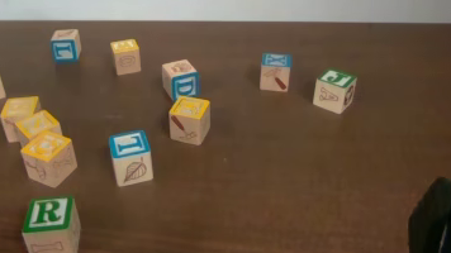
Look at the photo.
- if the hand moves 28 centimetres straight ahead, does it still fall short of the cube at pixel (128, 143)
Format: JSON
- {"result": false}
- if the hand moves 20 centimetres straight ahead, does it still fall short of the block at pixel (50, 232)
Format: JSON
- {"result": false}
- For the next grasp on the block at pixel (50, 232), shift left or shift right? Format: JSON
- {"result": "left"}
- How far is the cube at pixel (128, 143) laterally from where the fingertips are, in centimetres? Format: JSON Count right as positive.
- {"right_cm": -4}
